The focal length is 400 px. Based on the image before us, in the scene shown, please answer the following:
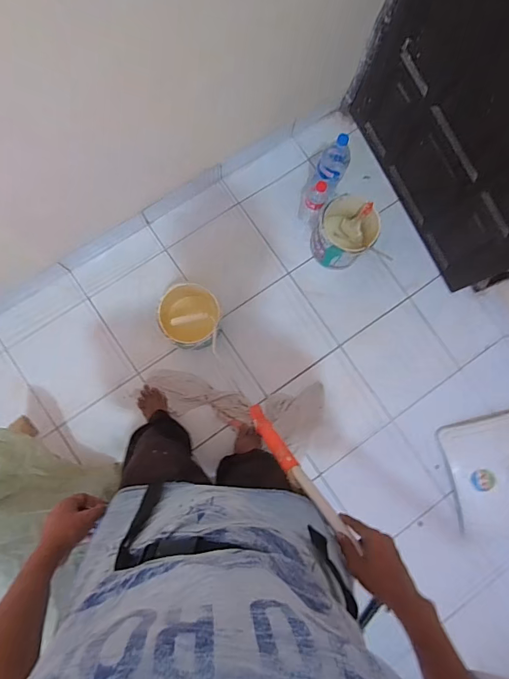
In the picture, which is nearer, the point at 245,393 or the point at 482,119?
the point at 482,119

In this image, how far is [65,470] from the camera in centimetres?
117.1

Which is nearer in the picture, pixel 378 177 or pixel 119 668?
pixel 119 668

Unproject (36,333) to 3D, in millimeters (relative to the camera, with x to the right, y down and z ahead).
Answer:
(-767, -22, 1415)

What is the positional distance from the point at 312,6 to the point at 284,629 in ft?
5.181

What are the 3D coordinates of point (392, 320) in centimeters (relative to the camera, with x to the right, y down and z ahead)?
(52.3, -7.0, 152.8)

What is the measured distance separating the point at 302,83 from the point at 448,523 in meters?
1.687

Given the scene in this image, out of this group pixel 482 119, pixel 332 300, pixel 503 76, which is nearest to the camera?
pixel 503 76

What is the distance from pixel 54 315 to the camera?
1422mm

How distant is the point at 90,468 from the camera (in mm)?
1290

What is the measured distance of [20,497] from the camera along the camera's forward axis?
919mm

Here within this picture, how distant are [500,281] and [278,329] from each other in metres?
0.829

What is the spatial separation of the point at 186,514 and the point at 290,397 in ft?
3.297

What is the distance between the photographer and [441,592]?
5.303 feet

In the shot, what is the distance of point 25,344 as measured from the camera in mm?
1411

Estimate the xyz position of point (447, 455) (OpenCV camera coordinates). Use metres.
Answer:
(0.715, 0.430, 1.492)

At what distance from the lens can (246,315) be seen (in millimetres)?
1456

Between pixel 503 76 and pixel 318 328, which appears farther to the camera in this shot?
pixel 318 328

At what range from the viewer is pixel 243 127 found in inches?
57.25

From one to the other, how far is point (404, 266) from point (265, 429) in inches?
45.13

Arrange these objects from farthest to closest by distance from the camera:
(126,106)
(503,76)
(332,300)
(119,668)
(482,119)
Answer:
1. (332,300)
2. (126,106)
3. (482,119)
4. (503,76)
5. (119,668)

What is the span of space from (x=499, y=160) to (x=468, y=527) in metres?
1.270

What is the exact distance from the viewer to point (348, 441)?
147.8cm
